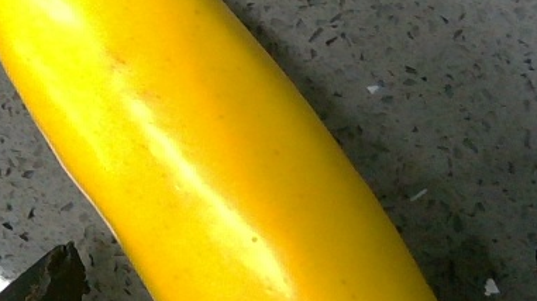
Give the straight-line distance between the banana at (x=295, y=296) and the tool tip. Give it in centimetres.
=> 2.3cm
